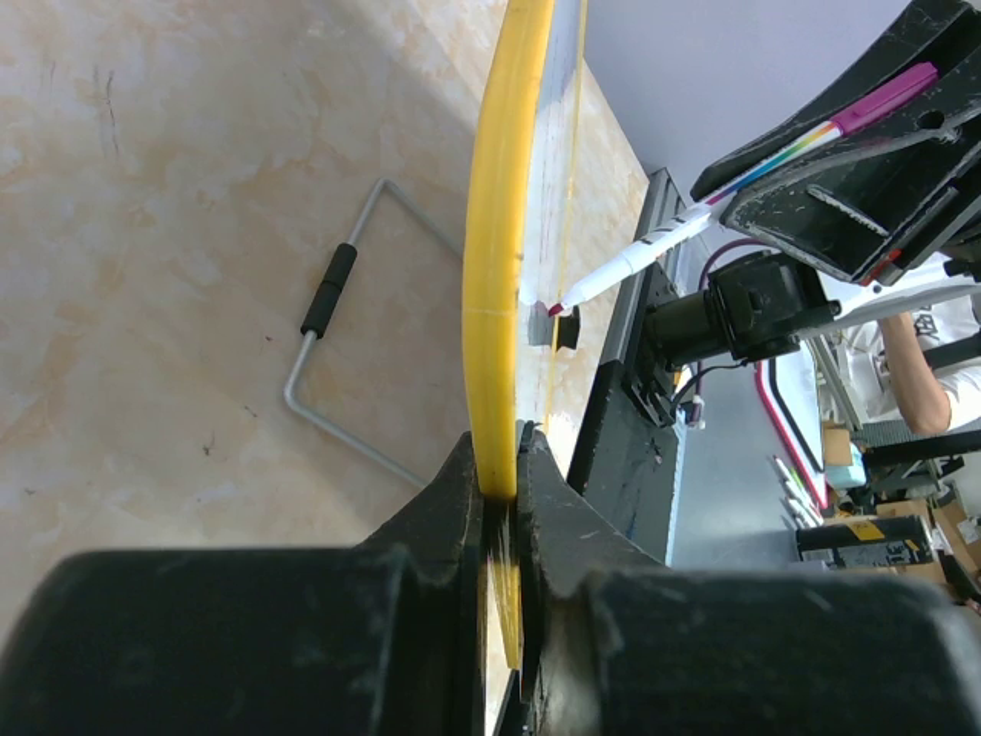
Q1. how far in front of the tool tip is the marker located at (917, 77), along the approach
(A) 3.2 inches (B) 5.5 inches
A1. (B)

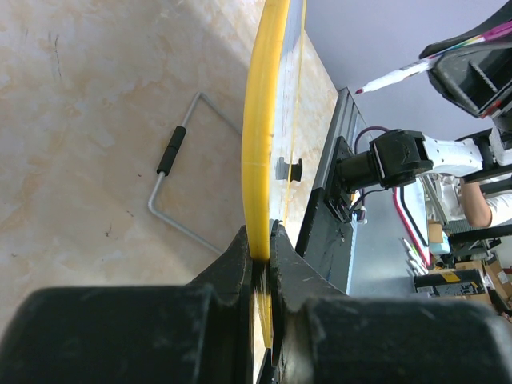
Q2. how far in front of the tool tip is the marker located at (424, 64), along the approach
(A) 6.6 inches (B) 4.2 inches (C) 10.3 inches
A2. (A)

